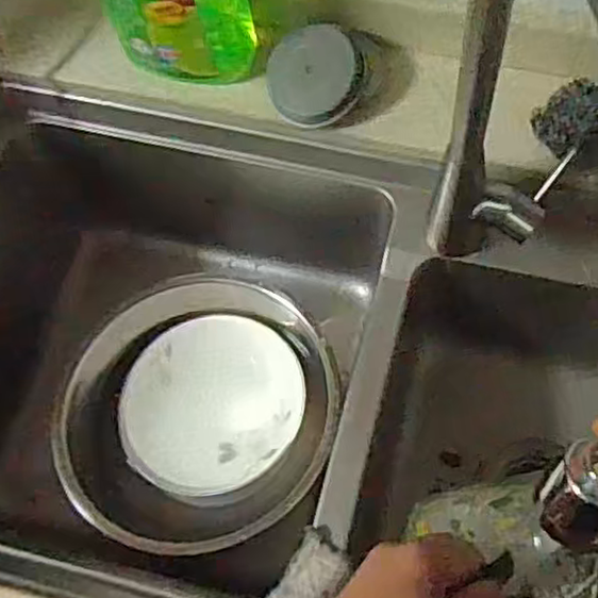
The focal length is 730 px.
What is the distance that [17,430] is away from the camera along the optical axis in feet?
2.397

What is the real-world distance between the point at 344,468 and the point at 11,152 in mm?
398

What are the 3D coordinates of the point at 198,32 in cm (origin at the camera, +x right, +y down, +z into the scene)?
(-7.3, -20.1, 55.9)

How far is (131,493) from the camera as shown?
0.677 metres

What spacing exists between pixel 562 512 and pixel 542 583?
10.1cm

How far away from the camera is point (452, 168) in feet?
1.619

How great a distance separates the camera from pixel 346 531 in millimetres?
517

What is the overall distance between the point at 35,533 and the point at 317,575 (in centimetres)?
32.8

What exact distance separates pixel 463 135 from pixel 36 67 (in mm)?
387

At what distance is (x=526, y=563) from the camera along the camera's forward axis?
0.410 metres

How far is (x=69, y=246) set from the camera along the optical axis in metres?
0.731

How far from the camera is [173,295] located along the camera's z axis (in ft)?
2.453

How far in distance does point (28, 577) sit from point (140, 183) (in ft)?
1.247

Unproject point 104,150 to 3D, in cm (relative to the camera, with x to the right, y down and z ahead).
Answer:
(-17.9, -14.0, 70.9)

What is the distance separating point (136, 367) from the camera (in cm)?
72.8

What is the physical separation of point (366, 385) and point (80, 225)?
13.34 inches

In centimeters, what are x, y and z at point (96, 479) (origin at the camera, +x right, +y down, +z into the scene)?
(-17.6, 15.9, 66.7)

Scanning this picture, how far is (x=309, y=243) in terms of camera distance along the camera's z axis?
78.3 cm
